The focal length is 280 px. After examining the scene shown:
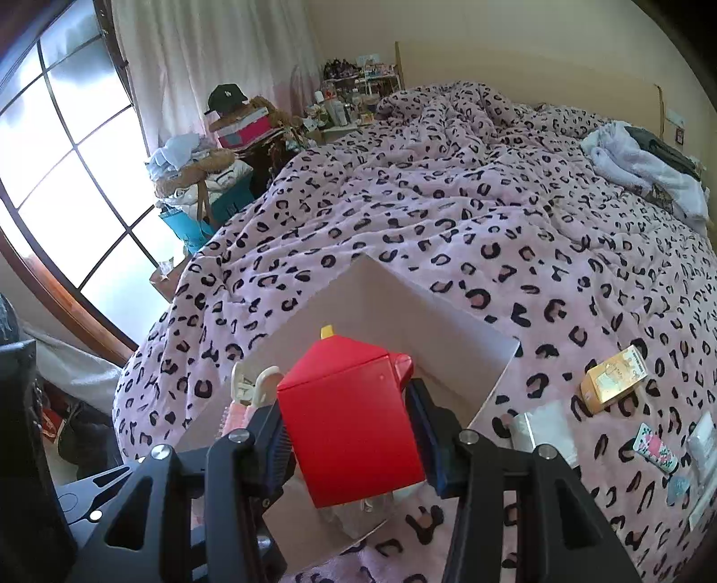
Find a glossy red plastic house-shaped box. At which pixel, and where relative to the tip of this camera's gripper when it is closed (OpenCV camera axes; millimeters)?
(354, 426), offset (-1, -1, -49)

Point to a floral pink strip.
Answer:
(655, 454)

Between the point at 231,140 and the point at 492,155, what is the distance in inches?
44.51

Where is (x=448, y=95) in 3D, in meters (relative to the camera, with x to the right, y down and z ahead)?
(0.397, -0.892, 0.838)

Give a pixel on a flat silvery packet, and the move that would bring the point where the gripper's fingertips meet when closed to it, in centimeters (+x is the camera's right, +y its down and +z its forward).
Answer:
(547, 431), offset (18.8, 8.1, 7.0)

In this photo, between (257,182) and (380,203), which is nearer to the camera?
(380,203)

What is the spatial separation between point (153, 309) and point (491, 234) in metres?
1.573

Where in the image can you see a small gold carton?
(614,379)

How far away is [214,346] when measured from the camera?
0.418 m

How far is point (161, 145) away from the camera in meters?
0.906

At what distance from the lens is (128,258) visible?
1042mm

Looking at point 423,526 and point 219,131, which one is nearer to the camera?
point 423,526

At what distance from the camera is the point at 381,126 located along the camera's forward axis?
3.123 ft

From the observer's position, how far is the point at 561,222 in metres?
0.402

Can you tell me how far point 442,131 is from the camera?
717 millimetres

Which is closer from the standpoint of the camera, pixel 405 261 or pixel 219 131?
pixel 405 261

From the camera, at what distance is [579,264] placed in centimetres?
33.6

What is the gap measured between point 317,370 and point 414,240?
0.423 meters

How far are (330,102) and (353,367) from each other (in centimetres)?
179.4

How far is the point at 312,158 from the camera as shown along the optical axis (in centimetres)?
75.3

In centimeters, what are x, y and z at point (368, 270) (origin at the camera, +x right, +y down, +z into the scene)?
(0.9, -2.3, 15.8)
